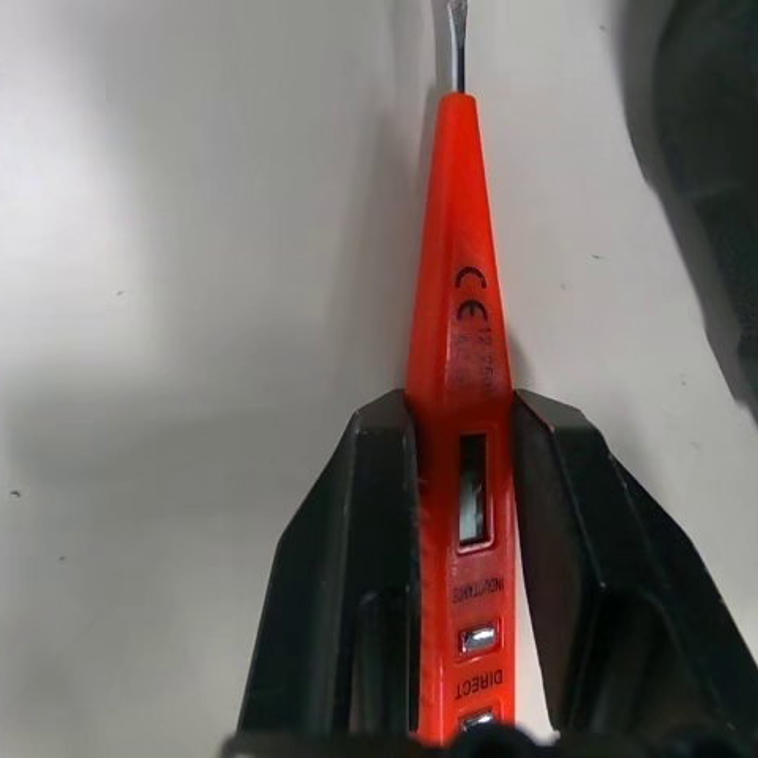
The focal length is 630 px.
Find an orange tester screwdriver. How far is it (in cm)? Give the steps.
Pixel: (460, 394)
Edge pixels: (407, 372), (508, 370)
Size in pixels = sqrt((508 - 407)**2 + (372 - 370)**2) = 101 px
True size ~ 1.6 cm
Depth = focal length * true size / size in pixels = 630 * 1.6 / 101 = 10.0 cm
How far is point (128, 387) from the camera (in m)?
0.104
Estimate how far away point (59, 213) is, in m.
0.095
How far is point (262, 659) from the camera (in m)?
0.059
